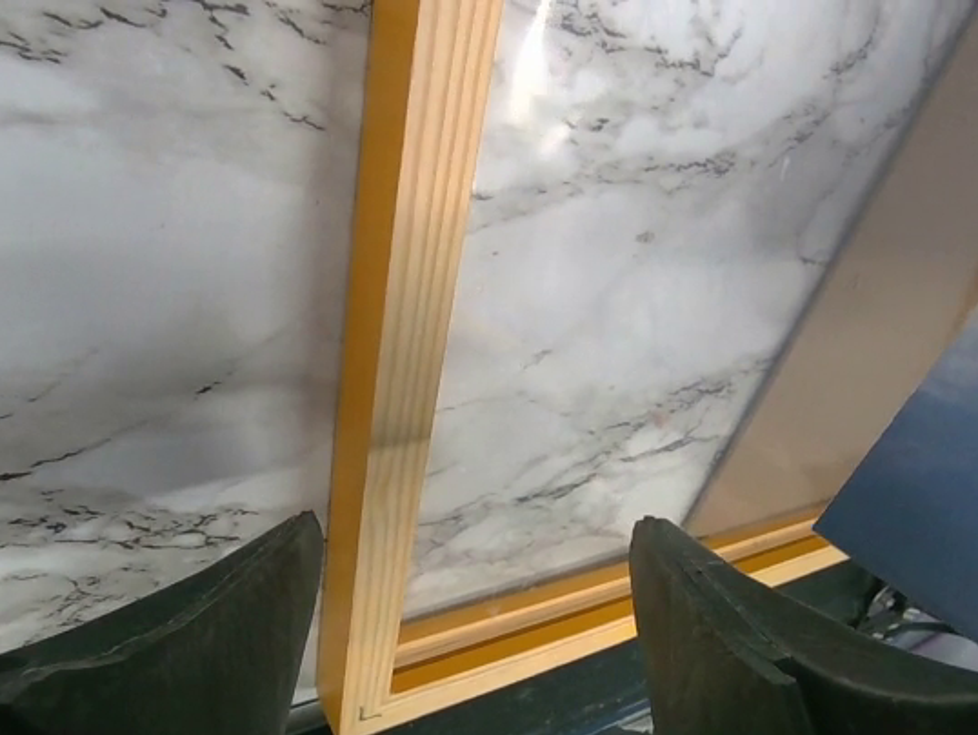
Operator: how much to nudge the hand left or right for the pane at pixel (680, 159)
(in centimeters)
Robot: 4.9 centimetres right
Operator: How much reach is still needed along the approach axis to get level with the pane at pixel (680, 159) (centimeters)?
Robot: about 8.8 centimetres
